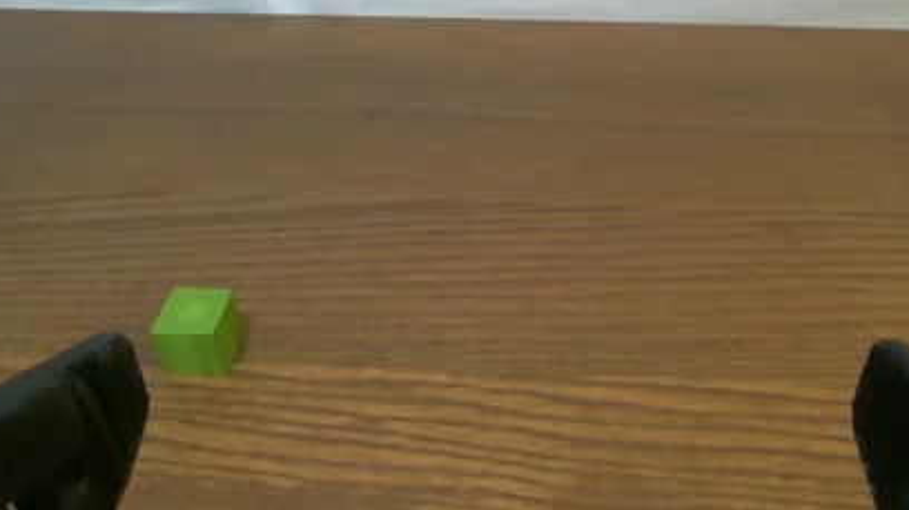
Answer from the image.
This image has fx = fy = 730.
Q: the green cube less than 6 in from the end effector fingertips
A) Yes B) No
A: B
